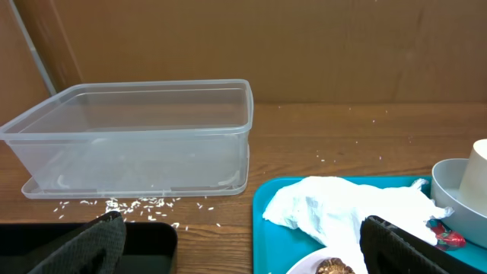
To point straight at the big teal serving tray @ x=283, y=244, the robot's hand shifts in its camera picture down.
To grasp the big teal serving tray @ x=283, y=244, the jaws have to slide right.
Measured left/right from the fingertips, the white shallow bowl @ x=466, y=221 sits 22.9 cm to the right.
